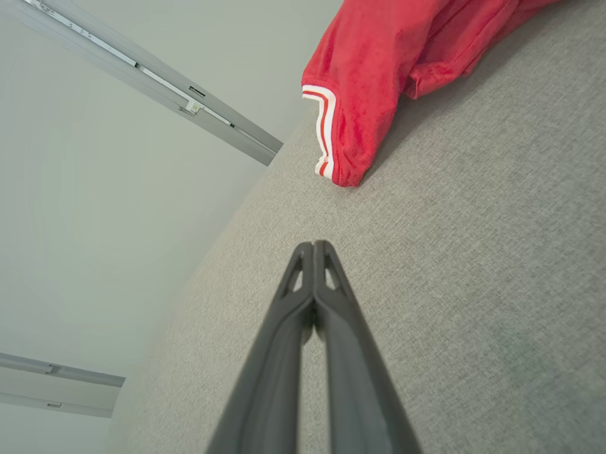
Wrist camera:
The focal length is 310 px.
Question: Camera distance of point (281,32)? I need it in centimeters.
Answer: I'd say 65.4 centimeters.

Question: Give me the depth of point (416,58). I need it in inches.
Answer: Somewhere near 7.5 inches.

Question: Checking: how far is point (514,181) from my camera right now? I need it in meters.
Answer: Around 0.156 meters.

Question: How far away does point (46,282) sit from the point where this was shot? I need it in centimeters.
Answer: 84.8 centimeters from the camera.

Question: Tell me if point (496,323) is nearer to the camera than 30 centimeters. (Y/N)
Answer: Y

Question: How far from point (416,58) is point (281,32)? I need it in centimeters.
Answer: About 56.9 centimeters.

